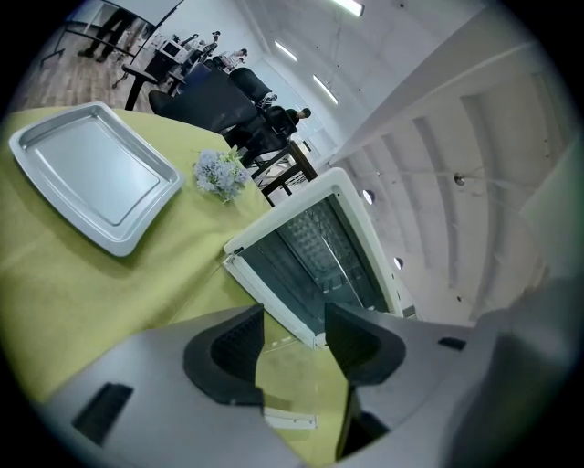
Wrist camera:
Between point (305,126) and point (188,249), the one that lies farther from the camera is point (305,126).
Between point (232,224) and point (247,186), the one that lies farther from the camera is point (247,186).
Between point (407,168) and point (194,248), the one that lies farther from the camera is point (407,168).
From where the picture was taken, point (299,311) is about 36.8 cm away.
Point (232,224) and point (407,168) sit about 463.7 cm from each other.
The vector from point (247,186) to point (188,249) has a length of 39.0 cm.
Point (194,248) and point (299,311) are 31.4 cm apart.
